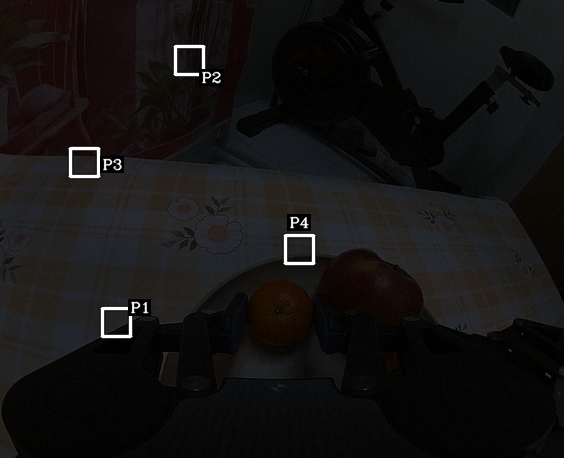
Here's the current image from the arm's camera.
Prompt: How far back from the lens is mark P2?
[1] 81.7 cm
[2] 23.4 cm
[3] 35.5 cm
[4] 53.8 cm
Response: 4

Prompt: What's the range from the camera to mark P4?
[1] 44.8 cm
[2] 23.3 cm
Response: 2

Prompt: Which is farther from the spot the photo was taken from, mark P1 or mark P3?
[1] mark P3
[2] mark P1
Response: 1

